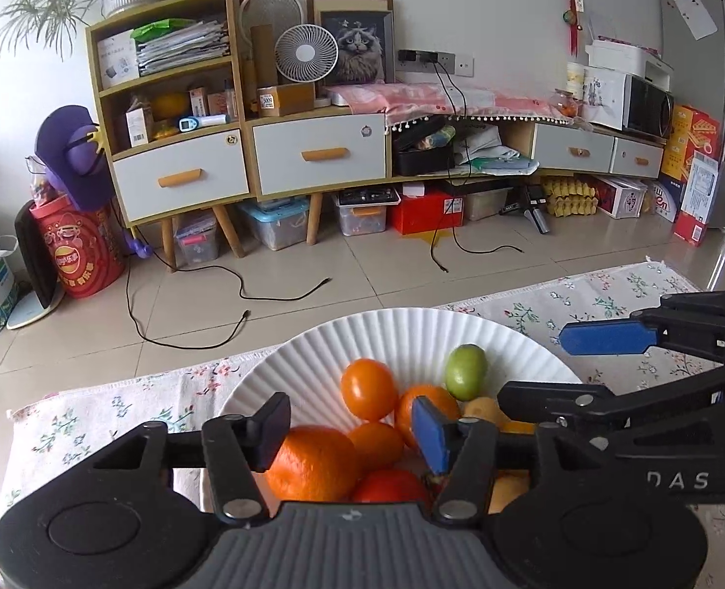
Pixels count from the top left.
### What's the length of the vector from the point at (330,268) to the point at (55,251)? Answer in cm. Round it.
86 centimetres

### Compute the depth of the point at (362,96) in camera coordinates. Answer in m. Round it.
The point at (362,96) sits about 0.90 metres away.

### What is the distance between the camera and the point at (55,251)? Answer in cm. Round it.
Maybe 81 centimetres.

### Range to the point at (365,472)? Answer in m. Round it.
The point at (365,472) sits about 0.15 metres away.

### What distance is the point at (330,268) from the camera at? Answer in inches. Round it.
Maybe 39 inches.

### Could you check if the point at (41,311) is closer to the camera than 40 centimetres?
Nope.

